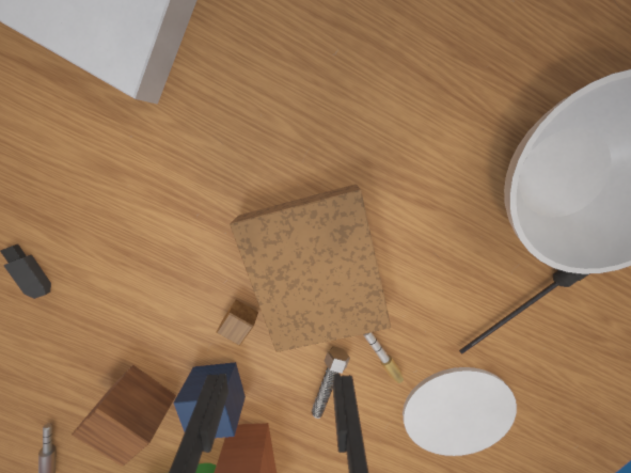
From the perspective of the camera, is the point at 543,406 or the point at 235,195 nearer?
the point at 235,195

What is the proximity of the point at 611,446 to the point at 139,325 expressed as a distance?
40.1 cm

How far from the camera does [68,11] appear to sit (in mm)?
140

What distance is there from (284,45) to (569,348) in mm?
289

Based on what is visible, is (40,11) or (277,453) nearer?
(40,11)

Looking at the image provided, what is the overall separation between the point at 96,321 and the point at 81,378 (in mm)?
59

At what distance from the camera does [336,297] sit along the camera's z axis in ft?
0.615

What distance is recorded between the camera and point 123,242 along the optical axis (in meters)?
0.203

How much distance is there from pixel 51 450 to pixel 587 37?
49.3 centimetres

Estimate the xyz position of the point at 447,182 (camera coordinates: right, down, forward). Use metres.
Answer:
(0.083, -0.034, 0.189)

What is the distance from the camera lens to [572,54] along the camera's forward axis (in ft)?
0.549

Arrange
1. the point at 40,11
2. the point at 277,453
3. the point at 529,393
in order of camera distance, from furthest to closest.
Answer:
the point at 277,453 → the point at 529,393 → the point at 40,11

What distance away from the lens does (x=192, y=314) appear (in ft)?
0.721

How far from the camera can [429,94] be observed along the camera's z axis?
174 millimetres

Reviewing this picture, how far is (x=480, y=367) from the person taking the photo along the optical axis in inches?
9.15

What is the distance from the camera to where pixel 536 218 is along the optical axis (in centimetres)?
18.9

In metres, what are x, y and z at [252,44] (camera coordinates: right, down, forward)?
(-0.036, -0.108, 0.166)
